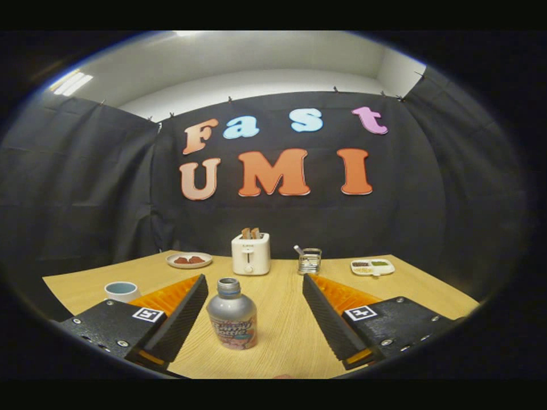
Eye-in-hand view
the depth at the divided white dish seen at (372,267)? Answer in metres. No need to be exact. 0.56 m
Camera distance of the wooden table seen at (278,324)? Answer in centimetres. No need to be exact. 30 cm
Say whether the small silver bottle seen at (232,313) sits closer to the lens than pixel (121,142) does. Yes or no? yes
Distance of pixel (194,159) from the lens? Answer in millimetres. 1010 mm
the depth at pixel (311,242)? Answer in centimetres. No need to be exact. 85 cm
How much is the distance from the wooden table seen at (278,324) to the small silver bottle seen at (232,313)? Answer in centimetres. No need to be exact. 18 cm
